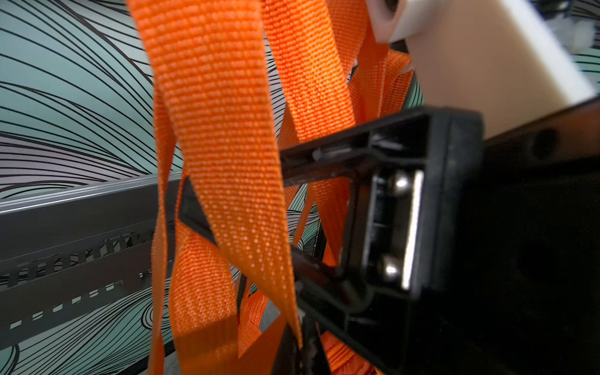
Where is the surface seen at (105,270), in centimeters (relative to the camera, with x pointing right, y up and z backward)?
(-19.7, -7.9, -22.3)

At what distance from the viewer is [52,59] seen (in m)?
0.26

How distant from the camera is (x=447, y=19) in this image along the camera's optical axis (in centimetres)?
7.6

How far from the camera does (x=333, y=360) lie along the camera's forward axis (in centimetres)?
22.7

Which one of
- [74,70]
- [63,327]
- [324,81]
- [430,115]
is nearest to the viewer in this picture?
[430,115]

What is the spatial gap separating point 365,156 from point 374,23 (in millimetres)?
66

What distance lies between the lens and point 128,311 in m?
0.43

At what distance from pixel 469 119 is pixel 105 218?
41.4cm

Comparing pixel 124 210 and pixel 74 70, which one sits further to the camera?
pixel 124 210

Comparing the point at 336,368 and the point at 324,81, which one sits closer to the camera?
the point at 324,81

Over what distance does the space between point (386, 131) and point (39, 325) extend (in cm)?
33.5

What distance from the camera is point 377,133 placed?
6.2 cm

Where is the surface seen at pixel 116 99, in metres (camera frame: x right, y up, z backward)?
(-0.247, 0.112, -0.306)

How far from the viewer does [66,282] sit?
0.20m

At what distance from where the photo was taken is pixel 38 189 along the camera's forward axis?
0.939ft

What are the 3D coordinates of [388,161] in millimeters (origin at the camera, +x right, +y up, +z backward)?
(24, 7, -61)

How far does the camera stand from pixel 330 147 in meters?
0.07

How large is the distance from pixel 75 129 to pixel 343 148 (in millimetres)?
381

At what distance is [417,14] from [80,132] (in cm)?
39.2

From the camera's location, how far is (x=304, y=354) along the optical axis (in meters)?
0.07

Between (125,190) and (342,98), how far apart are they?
1.158ft

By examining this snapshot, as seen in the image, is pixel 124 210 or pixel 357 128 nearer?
pixel 357 128

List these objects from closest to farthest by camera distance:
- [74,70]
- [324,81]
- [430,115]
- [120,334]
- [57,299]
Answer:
[430,115] < [324,81] < [57,299] < [74,70] < [120,334]
